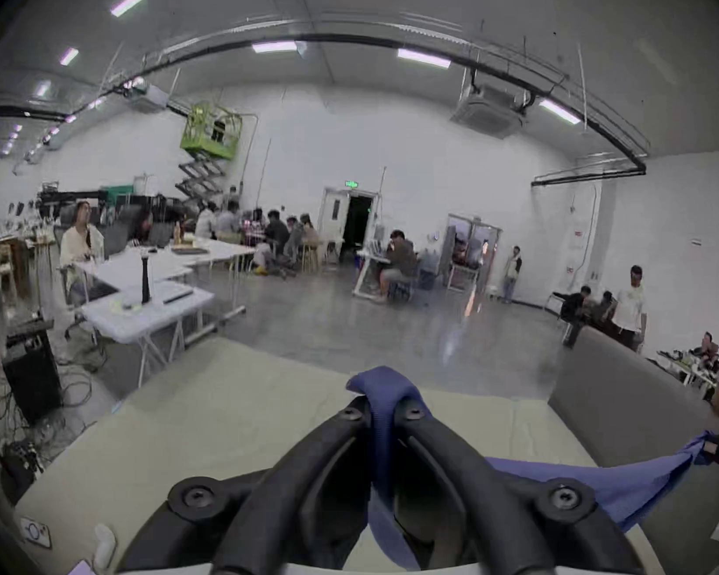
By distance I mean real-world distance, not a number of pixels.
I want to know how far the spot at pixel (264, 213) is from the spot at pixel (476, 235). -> 6.02 m
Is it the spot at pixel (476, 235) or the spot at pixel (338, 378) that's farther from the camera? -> The spot at pixel (476, 235)
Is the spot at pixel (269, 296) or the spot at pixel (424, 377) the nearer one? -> The spot at pixel (424, 377)
